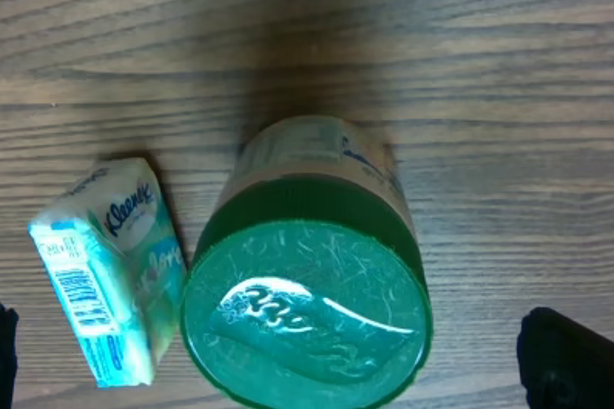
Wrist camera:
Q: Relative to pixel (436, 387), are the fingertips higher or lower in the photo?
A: Higher
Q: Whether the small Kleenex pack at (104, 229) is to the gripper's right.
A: Nope
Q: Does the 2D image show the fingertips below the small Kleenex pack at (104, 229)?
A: Yep
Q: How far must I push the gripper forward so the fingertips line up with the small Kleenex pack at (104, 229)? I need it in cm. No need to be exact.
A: 7 cm
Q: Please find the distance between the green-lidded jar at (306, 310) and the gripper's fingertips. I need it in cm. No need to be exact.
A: 3 cm
